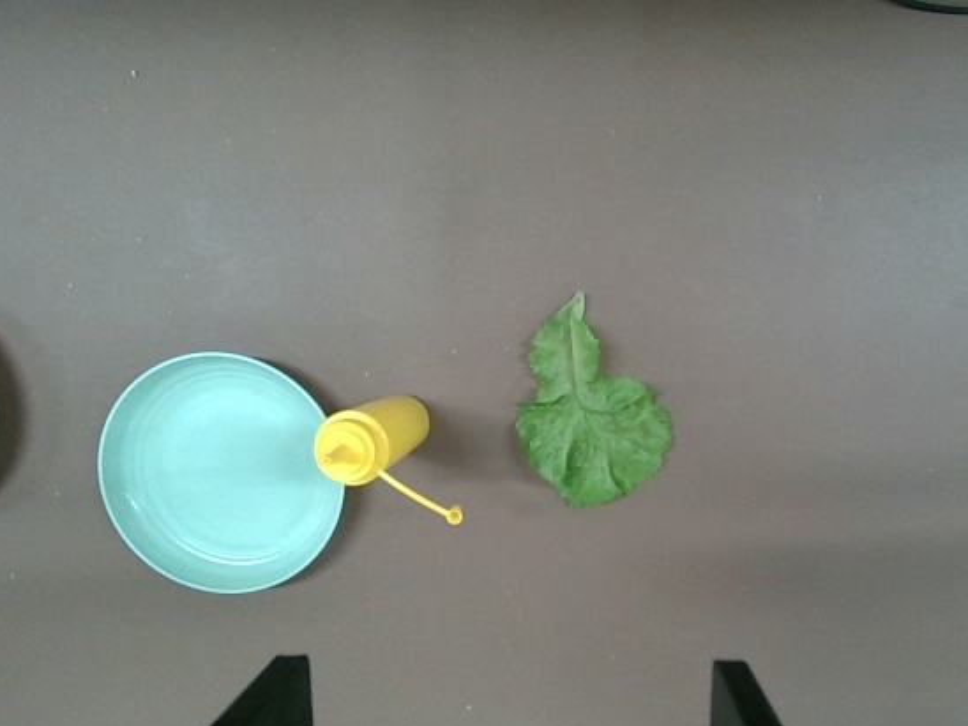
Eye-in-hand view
If a sheet slid horizontally across the camera's lens and covered the green lettuce leaf before the yellow squeeze bottle at (x=368, y=437), which side did it come in from, left or right? right
Suppose the picture is reflected across a vertical line. Would the yellow squeeze bottle at (x=368, y=437) then sit to the left or right of the green lettuce leaf? right
